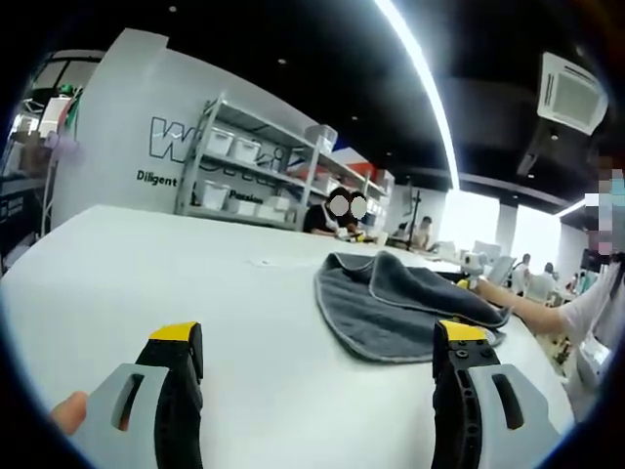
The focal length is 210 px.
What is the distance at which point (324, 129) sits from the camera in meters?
2.844

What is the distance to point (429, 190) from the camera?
5.764 meters

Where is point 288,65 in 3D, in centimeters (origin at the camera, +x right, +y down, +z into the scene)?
(-35.9, -215.5, 198.3)

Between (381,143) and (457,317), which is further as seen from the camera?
(381,143)

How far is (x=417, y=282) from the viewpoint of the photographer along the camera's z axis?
13.72 inches

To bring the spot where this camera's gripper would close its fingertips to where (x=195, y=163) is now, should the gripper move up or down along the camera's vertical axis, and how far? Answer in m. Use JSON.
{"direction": "up", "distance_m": 0.710}

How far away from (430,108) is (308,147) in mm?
2042

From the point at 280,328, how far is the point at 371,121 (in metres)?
3.888

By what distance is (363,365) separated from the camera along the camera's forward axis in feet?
0.524

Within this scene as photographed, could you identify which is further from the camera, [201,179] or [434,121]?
[434,121]

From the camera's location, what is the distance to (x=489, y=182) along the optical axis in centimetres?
393.7

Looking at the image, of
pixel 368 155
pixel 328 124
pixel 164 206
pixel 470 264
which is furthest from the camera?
pixel 368 155

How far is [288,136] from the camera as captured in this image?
2494 mm

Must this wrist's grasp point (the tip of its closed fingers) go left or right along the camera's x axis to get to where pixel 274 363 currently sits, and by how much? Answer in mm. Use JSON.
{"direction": "left", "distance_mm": 31}

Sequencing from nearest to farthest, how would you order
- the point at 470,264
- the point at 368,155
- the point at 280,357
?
1. the point at 280,357
2. the point at 470,264
3. the point at 368,155

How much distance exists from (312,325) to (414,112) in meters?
3.574

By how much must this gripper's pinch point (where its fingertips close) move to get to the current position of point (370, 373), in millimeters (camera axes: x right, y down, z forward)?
(50, 72, 24)

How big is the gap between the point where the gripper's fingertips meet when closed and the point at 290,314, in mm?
126

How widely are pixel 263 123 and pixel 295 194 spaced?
1.470 meters

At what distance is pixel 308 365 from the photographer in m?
0.148

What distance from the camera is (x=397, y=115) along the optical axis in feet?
9.497

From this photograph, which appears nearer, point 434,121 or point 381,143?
point 434,121

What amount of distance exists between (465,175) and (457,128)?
2.357 metres

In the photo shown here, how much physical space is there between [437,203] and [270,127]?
542.8cm

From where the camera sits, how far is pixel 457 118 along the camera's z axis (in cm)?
239.4

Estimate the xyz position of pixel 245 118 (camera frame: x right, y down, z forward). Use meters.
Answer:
(-0.827, -1.348, 2.042)

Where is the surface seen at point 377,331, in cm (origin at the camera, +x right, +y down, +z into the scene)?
(7.2, 11.5, 21.8)
